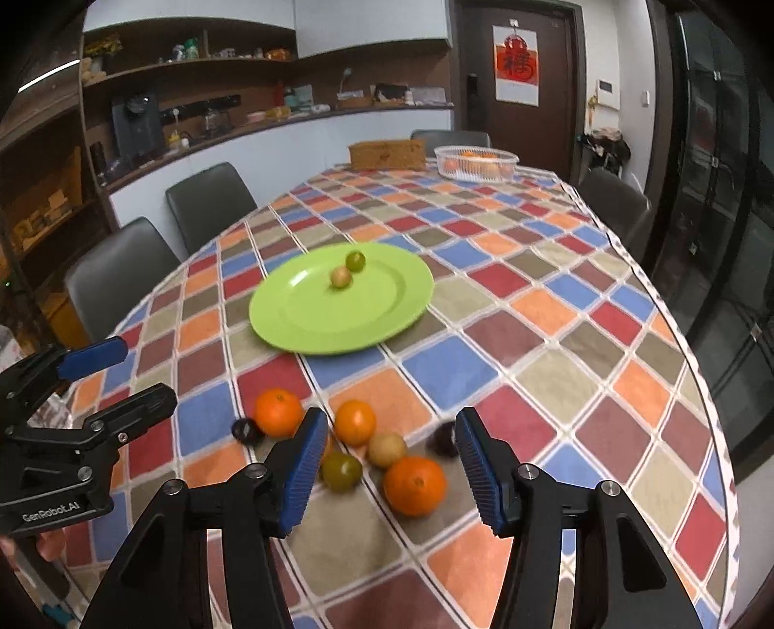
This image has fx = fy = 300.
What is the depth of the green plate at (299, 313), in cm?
34.8
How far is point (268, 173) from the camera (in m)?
1.321
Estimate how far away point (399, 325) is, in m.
0.287
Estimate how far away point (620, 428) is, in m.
0.199
